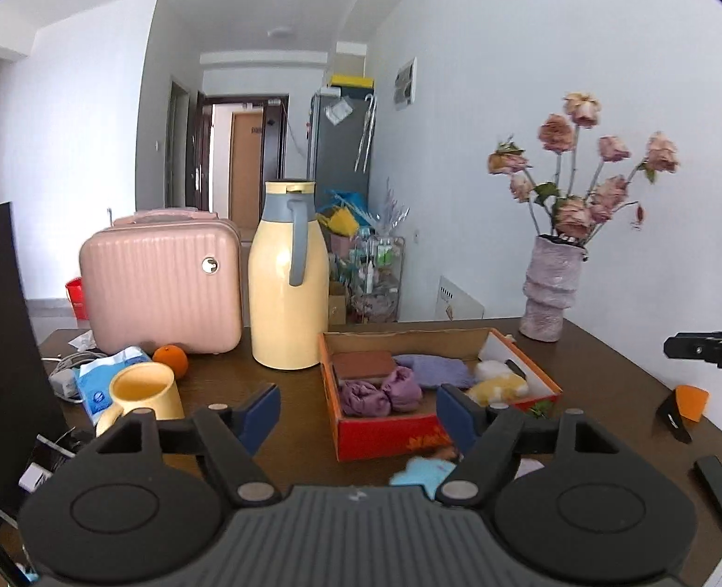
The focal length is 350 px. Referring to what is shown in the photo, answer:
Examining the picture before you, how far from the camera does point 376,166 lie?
287.8cm

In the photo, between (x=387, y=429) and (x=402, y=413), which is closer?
(x=387, y=429)

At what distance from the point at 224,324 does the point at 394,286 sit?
6.097 ft

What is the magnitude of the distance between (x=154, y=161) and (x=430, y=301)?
103.52 inches

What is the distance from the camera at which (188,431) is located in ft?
0.271

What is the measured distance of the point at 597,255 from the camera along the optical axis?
0.802m

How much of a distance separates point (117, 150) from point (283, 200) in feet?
8.290

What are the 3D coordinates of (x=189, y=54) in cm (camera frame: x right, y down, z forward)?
(-194.0, -273.1, 291.6)

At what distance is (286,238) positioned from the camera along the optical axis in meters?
0.514

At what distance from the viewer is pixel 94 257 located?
0.461 meters

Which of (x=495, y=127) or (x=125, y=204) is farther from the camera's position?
(x=125, y=204)

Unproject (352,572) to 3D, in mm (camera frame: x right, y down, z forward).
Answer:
(-1, 39, 37)

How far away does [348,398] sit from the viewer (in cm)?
46.5

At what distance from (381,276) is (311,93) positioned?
324.2cm

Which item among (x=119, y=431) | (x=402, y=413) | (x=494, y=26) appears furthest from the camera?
(x=494, y=26)

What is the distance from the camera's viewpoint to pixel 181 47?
2.586m

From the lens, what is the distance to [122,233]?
48.1 centimetres

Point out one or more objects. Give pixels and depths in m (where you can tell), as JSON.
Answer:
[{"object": "tissue pack", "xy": [103, 382], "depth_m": 0.385}, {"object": "yellow mug", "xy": [145, 396]}, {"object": "brown folded cloth", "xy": [364, 365], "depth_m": 0.558}, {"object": "crumpled purple cloth", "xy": [378, 396], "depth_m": 0.465}, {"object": "yellow jug", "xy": [287, 277], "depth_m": 0.526}, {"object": "orange sponge", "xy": [691, 403]}]
